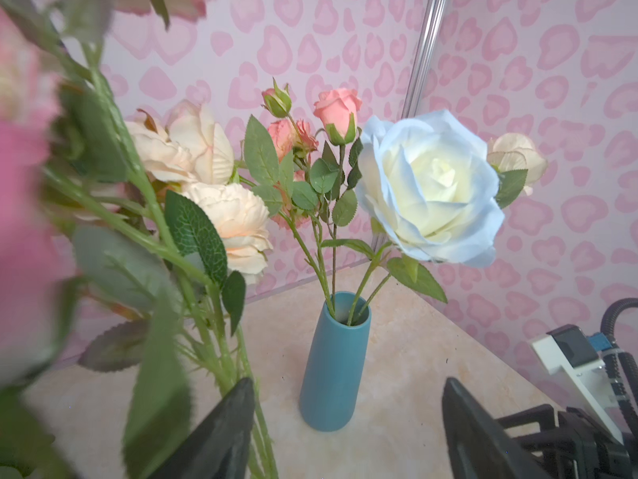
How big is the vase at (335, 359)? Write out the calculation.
Physical span ≈ 22.0 cm
Edge pixels: (321, 431), (350, 292)
Apparent span = √((350 - 321)² + (431 - 292)²) = 142 px
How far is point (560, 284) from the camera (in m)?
0.593
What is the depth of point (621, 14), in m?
0.463
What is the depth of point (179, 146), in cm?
15.4
